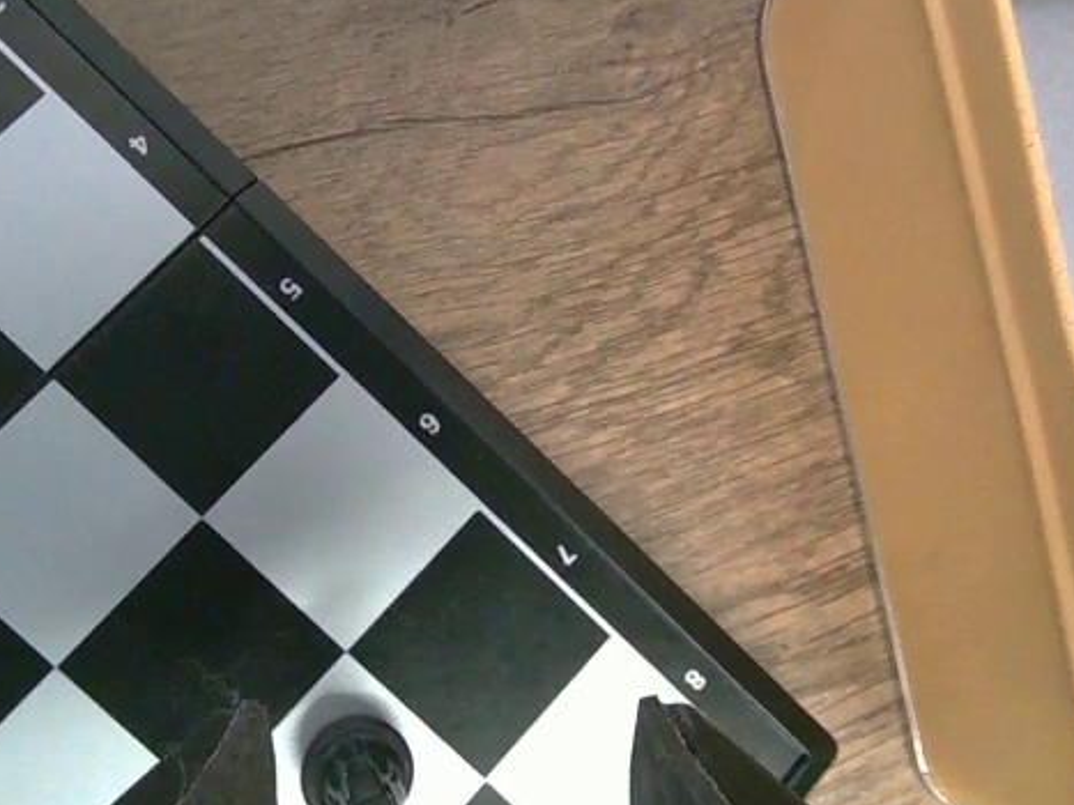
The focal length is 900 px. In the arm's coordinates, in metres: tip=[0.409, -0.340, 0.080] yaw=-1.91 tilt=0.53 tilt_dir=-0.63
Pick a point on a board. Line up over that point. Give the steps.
Board: at (86, 468)
Spot straight below the gripper: (402, 668)
Error right in the picture ≈ -0.050 m
Error up in the picture ≈ 0.033 m
Picture right, in the arm's axes = (cos(yaw), sin(yaw)) = (cos(-1.91), sin(-1.91)) = (-0.333, -0.943)
Picture up, in the arm's axes = (-sin(yaw), cos(yaw)) = (0.943, -0.333)
Move = error right * picture right + error up * picture up = -0.050 * (-0.333, -0.943) + 0.033 * (0.943, -0.333) = (0.048, 0.036) m
Goal = tip + move = (0.409, -0.340) + (0.048, 0.036) = (0.457, -0.304) m
Length of the move = sqrt(0.048^2 + 0.036^2) = 0.060 m
Lined up to begin with (within 0.02 m)? 0.060 >= 0.02, so no
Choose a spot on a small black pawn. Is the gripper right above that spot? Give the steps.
Small black pawn: at (357, 762)
Spot straight below the gripper: (402, 668)
Error right in the picture ≈ -0.008 m
Error up in the picture ≈ -0.012 m
Picture right, in the arm's axes = (cos(yaw), sin(yaw)) = (cos(-1.91), sin(-1.91)) = (-0.333, -0.943)
Picture up, in the arm's axes = (-sin(yaw), cos(yaw)) = (0.943, -0.333)
Move = error right * picture right + error up * picture up = -0.008 * (-0.333, -0.943) + (-0.012) * (0.943, -0.333) = (-0.009, 0.012) m
Goal = tip + move = (0.409, -0.340) + (-0.009, 0.012) = (0.400, -0.328) m
Length of the move = sqrt((-0.009)^2 + 0.012^2) = 0.015 m
Lined up (within 0.02 m)? 0.015 < 0.02, so yes
